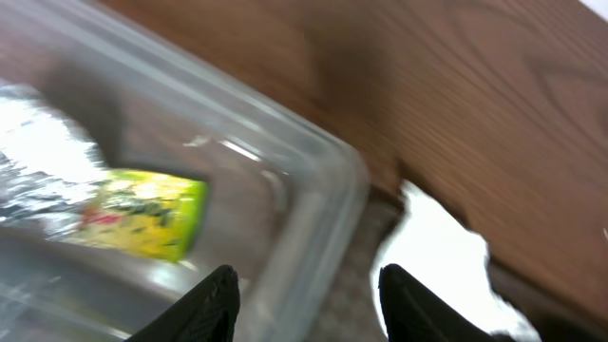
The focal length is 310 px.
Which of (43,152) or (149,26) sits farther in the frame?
(149,26)

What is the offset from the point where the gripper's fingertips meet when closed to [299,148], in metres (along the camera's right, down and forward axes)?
(-0.003, -0.046, 0.074)

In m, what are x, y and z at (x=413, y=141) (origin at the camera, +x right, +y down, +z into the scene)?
(0.092, -0.026, 0.266)

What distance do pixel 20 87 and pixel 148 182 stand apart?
109mm

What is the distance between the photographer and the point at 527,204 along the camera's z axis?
0.284 metres

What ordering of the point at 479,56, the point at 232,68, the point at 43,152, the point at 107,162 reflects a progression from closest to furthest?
1. the point at 43,152
2. the point at 107,162
3. the point at 232,68
4. the point at 479,56

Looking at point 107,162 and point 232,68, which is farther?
point 232,68

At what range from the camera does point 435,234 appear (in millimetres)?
225

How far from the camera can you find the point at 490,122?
0.285 meters

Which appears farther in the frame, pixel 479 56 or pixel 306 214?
pixel 479 56

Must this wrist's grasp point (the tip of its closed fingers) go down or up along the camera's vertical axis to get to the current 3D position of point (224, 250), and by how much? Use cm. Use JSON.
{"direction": "down", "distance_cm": 2.3}

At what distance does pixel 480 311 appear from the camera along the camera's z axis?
0.773ft

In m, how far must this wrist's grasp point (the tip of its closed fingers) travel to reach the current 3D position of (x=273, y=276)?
0.141

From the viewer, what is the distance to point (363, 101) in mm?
261

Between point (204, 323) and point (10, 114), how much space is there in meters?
0.199

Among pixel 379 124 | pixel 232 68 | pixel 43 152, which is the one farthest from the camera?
pixel 379 124

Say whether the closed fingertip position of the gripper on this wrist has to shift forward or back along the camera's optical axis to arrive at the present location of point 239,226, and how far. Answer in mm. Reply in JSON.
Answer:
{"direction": "forward", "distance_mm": 131}

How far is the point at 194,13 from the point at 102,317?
227 mm

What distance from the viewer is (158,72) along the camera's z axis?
225 millimetres

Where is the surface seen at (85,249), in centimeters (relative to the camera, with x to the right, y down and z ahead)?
(-14.8, 5.2, 20.4)

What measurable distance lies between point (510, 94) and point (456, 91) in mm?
60

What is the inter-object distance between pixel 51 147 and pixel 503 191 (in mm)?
351

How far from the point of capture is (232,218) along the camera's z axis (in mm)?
226

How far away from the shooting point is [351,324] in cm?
23.4

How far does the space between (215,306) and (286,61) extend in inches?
8.36

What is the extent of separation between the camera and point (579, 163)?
0.302 meters

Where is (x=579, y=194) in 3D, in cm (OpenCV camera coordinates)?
(26.5, 2.2, 29.7)
